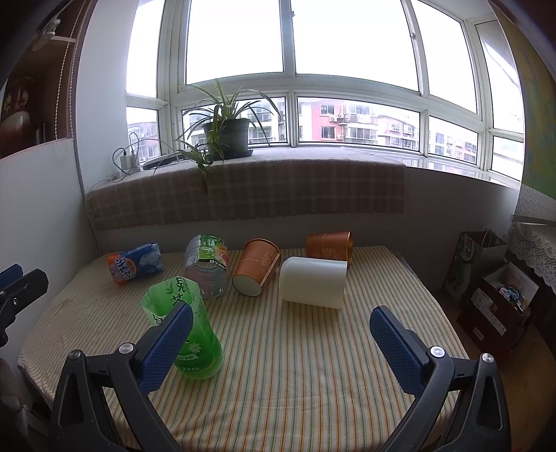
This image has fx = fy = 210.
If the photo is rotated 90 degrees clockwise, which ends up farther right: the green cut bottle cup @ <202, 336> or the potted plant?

The potted plant.

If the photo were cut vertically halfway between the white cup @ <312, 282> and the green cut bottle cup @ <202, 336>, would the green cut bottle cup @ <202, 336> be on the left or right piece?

Left.

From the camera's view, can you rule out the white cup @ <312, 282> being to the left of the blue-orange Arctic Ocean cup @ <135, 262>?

Yes.

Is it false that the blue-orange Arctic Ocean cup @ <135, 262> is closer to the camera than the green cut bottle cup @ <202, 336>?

Yes.

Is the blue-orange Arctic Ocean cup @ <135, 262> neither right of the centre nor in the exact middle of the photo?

Yes.

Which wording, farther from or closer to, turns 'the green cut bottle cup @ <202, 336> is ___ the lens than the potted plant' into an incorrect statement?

Farther from.

